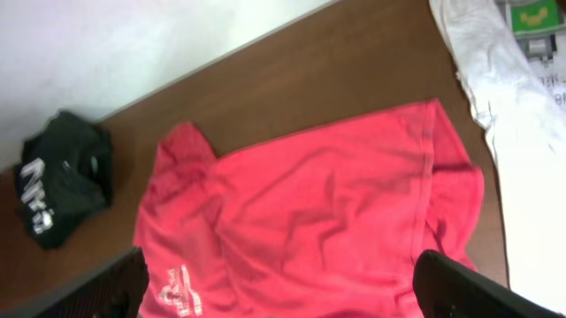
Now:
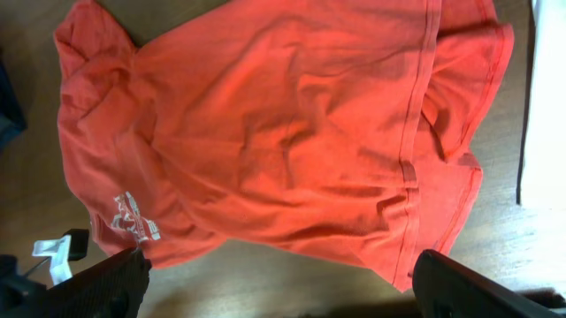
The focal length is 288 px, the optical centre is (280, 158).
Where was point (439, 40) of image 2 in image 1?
[433, 172]
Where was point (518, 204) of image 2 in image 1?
hidden
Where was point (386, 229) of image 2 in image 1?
[402, 315]
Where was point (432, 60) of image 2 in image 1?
[430, 186]
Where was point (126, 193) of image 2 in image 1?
[182, 266]
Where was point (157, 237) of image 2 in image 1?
[199, 309]
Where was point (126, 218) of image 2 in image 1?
[175, 290]
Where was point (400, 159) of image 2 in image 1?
[411, 257]
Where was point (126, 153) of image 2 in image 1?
[190, 233]
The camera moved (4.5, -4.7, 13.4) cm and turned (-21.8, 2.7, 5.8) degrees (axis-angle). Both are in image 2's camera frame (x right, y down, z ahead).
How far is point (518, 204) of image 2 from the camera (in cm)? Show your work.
In image 1: hidden, so can't triangulate
Depth ≈ 32.4 cm
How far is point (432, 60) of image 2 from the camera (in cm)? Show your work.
In image 1: (430, 186)
Lens distortion: small
Corrected for the turn = (430, 186) rotated by (21.8, -2.7, -5.8) degrees = (416, 59)
Shift in x = 416 − 432 = -16 px
Pixels from centre = 416 − 280 = 136 px
Depth = (focal length × move right − pixels from centre × move ahead) ÷ shift = (288 × 4.5 − 136 × 13.4) ÷ (-16) = (1296 − 1822.4) ÷ (-16) = -526.4 ÷ (-16) = 32.9 cm
